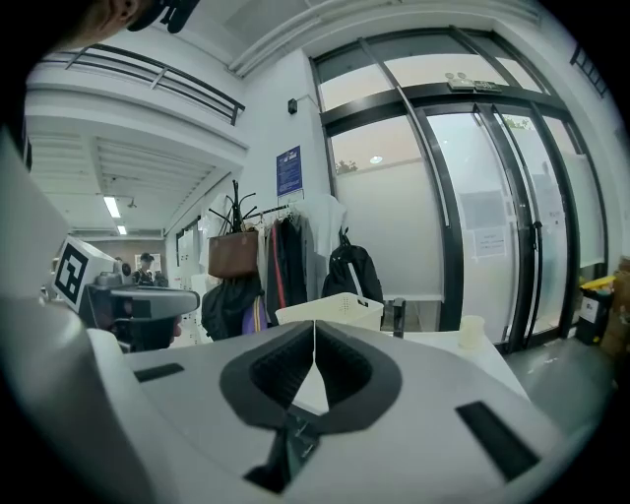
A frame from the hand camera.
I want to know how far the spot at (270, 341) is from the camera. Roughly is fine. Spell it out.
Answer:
three inches
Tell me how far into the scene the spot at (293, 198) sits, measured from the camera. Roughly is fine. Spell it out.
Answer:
fifty inches
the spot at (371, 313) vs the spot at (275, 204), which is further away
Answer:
the spot at (275, 204)
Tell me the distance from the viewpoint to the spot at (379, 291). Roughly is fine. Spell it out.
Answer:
twenty-nine inches
